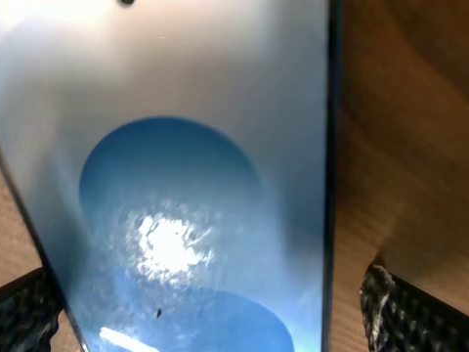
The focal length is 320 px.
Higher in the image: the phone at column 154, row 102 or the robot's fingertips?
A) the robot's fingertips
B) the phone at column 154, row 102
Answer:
B) the phone at column 154, row 102
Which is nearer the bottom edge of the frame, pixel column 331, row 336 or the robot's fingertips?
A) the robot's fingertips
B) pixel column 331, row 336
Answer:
B) pixel column 331, row 336
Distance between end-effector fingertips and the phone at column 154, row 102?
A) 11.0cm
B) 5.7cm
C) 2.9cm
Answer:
B) 5.7cm
